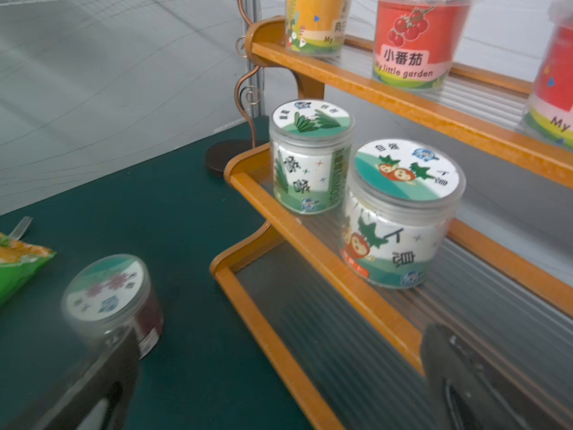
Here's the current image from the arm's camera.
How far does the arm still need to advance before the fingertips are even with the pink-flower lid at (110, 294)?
0.170m

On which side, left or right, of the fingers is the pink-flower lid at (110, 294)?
left

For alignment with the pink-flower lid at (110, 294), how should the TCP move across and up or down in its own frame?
left by 0.180m; down by 0.163m

